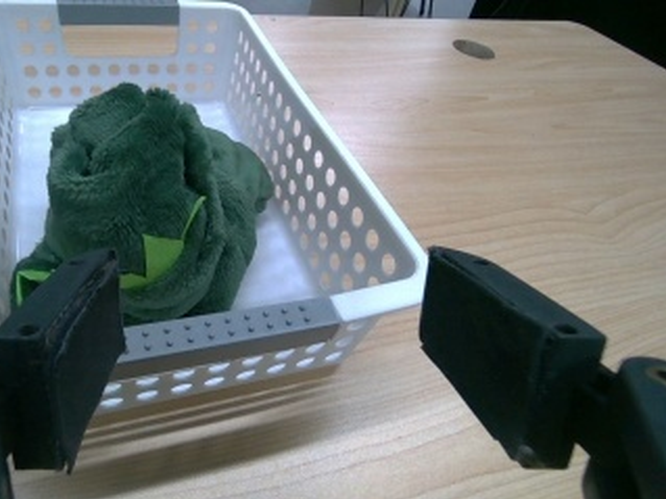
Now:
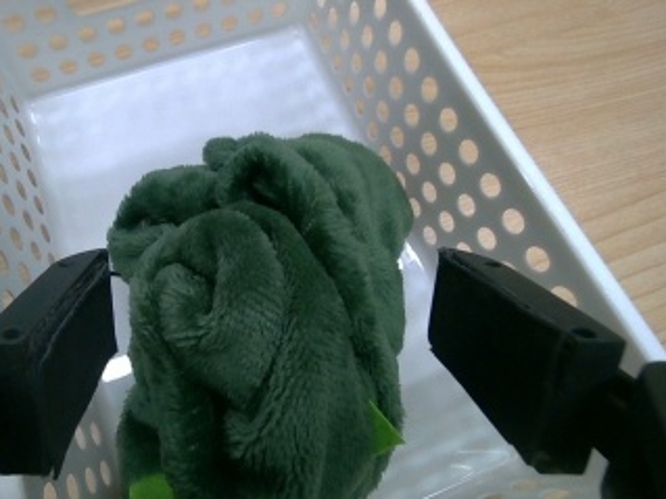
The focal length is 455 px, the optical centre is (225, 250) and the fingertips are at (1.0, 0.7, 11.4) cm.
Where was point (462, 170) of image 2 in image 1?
[305, 157]
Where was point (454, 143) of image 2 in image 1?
[300, 141]
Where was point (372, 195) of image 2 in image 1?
[241, 162]
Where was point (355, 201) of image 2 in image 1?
[224, 154]
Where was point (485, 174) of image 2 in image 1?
[314, 151]
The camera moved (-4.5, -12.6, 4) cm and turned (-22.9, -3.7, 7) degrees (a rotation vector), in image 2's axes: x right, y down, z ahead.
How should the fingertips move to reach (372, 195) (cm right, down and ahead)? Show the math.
In image 1: (241, 162)
Lens distortion: small
With the camera's turn undone = (241, 162) rotated by (22.9, 3.7, -7) degrees = (251, -59)
Parallax in y = -59 − 195 = -254 px
Pixels from centre = -59 − 250 = -309 px
Depth = (focal length × move down − pixels from centre × move ahead) / parallax = (455 × (-12.6) − (-309) × 4) / (-254) = (-5733 − (-1236)) / (-254) = -4497 / (-254) = 17.7 cm
Right of the camera = (x − centre x) × depth / focal length = (372 − 225) × 17.7 / 455 = 5.7 cm
Down from the camera = (y − centre y) × depth / focal length = (195 − 250) × 17.7 / 455 = -2.1 cm
From the fingertips = (right, down, depth) − fingertips = (5.7, -2.1, 17.7) − (1.0, 0.7, 11.4) = (4.7, -2.8, 6.3) cm
Would closing now pinch that exact spot? no
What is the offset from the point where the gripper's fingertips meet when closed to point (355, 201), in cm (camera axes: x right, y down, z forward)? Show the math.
In image 1: (224, 154)
Lens distortion: small
With the camera's turn undone = (224, 154) rotated by (22.9, 3.7, -7) degrees = (230, -67)
Parallax in y = -67 − 201 = -268 px
Pixels from centre = -67 − 250 = -317 px
Depth = (focal length × move down − pixels from centre × move ahead) / parallax = (455 × (-12.6) − (-317) × 4) / (-268) = (-5733 − (-1268)) / (-268) = -4465 / (-268) = 16.7 cm
Right of the camera = (x − centre x) × depth / focal length = (355 − 225) × 16.7 / 455 = 4.8 cm
Down from the camera = (y − centre y) × depth / focal length = (201 − 250) × 16.7 / 455 = -1.8 cm
From the fingertips = (right, down, depth) − fingertips = (4.8, -1.8, 16.7) − (1.0, 0.7, 11.4) = (3.8, -2.5, 5.3) cm
Would closing now pinch that exact spot? no
